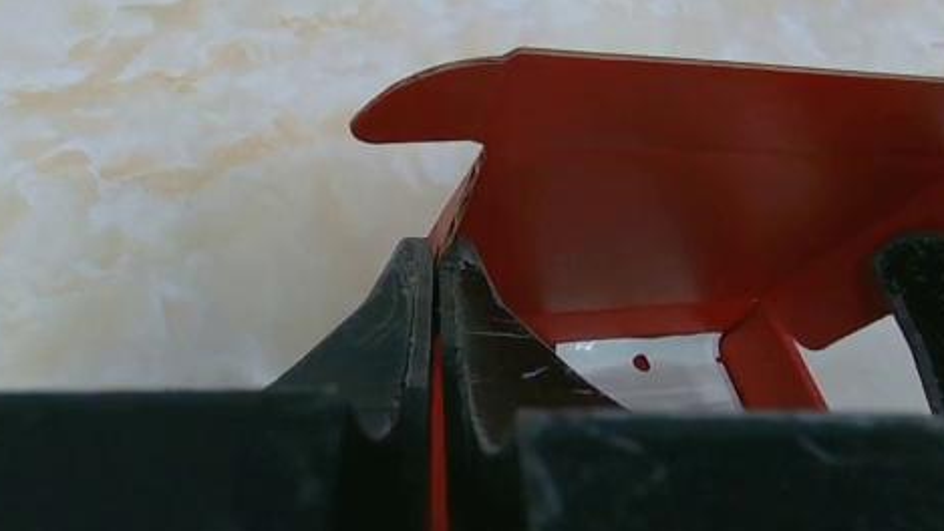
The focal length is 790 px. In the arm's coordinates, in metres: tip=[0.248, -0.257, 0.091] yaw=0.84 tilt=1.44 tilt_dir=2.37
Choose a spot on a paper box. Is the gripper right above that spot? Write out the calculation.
Paper box: pixel (685, 180)
Where the gripper would land: (349, 377)
Gap right in the picture ~ 0.046 m
Gap up in the picture ~ 0.017 m
Picture right, in the arm's axes = (cos(yaw), sin(yaw)) = (cos(0.84), sin(0.84)) = (0.667, 0.745)
Picture up, in the arm's axes = (-sin(yaw), cos(yaw)) = (-0.745, 0.667)
Move = gap right * picture right + gap up * picture up = 0.046 * (0.667, 0.745) + 0.017 * (-0.745, 0.667) = (0.018, 0.046) m
New position = tip + move = (0.248, -0.257) + (0.018, 0.046) = (0.266, -0.211) m
Length of the move = sqrt(0.018**2 + 0.046**2) = 0.049 m
Lined up (within 0.02 m)? 0.049 >= 0.02, so no
